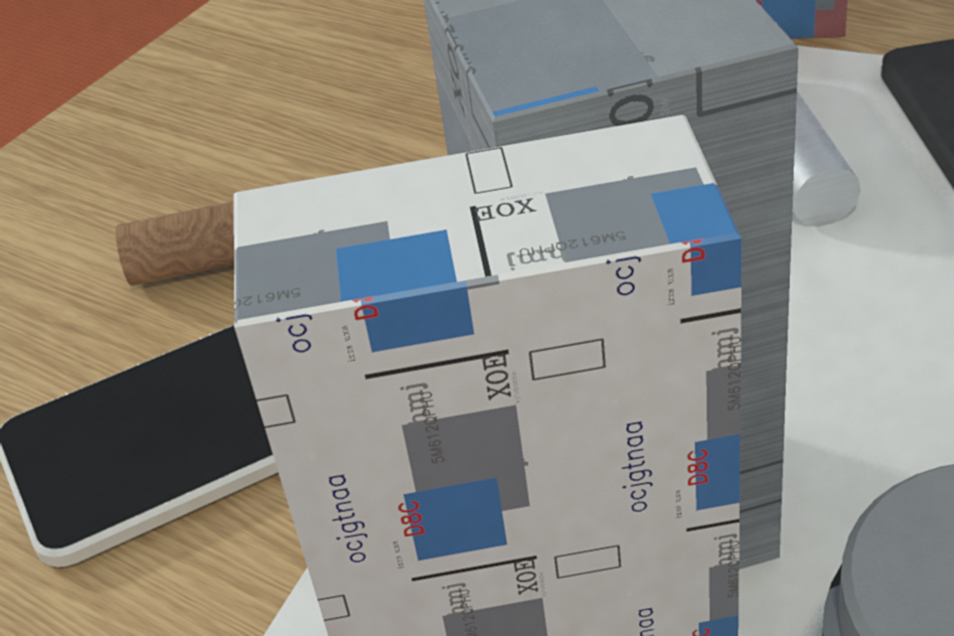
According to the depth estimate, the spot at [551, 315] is 25.4cm from the camera.
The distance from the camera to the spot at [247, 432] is 49.0cm.
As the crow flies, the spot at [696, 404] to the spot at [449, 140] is 13.7cm.
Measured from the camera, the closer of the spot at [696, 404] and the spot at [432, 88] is the spot at [696, 404].
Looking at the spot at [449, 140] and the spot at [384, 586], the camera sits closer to the spot at [384, 586].
